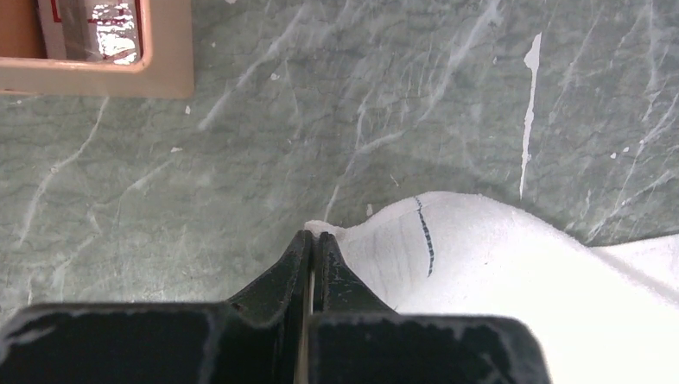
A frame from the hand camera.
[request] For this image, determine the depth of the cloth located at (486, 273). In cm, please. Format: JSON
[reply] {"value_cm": 23.6}
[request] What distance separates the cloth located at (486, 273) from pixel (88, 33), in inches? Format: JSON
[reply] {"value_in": 9.7}
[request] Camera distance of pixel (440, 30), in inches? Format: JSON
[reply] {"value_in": 8.3}
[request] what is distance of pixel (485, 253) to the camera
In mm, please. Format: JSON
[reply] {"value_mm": 233}
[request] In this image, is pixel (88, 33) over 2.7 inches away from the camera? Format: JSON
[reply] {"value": true}
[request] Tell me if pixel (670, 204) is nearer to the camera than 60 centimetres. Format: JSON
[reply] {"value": true}
